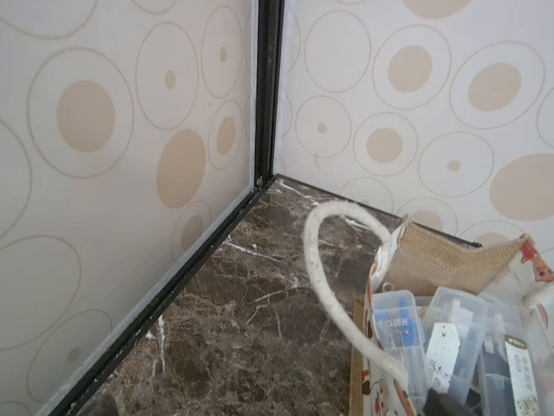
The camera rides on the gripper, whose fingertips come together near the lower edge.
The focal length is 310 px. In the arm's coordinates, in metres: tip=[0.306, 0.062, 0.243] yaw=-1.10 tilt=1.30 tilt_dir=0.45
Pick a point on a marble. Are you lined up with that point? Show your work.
Marble: pixel (230, 386)
Going straight down, the gripper lands: below the picture
Gap right in the picture ≈ -0.026 m
Gap up in the picture ≈ 0.108 m
Picture right, in the arm's axes = (cos(yaw), sin(yaw)) = (cos(-1.10), sin(-1.10)) = (0.454, -0.891)
Picture up, in the arm's axes = (-sin(yaw), cos(yaw)) = (0.891, 0.454)
Move = gap right * picture right + gap up * picture up = -0.026 * (0.454, -0.891) + 0.108 * (0.891, 0.454) = (0.084, 0.072) m
New position = tip + move = (0.306, 0.062) + (0.084, 0.072) = (0.390, 0.134) m
Distance to move = sqrt(0.084^2 + 0.072^2) = 0.111 m
Lined up (within 0.02 m)? 0.111 >= 0.02, so no
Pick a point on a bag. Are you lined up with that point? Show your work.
Bag: pixel (426, 260)
Going straight down, the gripper lands: below the picture
Gap right in the picture ≈ 0.163 m
Gap up in the picture ≈ 0.180 m
Picture right, in the arm's axes = (cos(yaw), sin(yaw)) = (cos(-1.10), sin(-1.10)) = (0.454, -0.891)
Picture up, in the arm's axes = (-sin(yaw), cos(yaw)) = (0.891, 0.454)
Move = gap right * picture right + gap up * picture up = 0.163 * (0.454, -0.891) + 0.180 * (0.891, 0.454) = (0.234, -0.064) m
New position = tip + move = (0.306, 0.062) + (0.234, -0.064) = (0.540, -0.002) m
Distance to move = sqrt(0.234^2 + (-0.064)^2) = 0.243 m
Lined up (within 0.02 m)? 0.243 >= 0.02, so no
